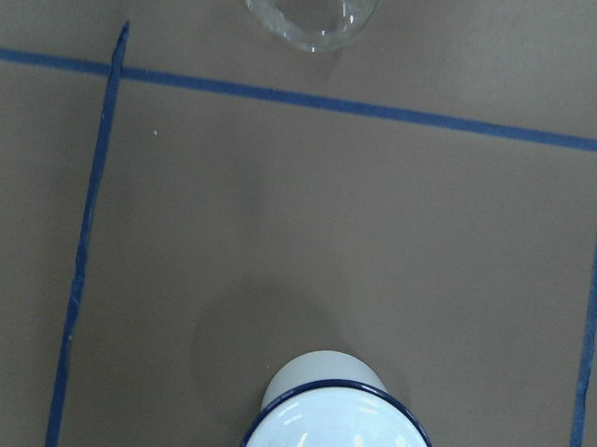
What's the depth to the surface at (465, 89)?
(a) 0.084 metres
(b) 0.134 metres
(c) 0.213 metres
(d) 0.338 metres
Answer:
d
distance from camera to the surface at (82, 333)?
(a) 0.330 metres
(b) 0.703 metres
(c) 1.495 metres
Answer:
a
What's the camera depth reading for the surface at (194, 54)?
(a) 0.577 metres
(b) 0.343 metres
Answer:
b
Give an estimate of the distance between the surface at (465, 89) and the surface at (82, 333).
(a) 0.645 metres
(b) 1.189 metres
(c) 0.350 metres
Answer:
c
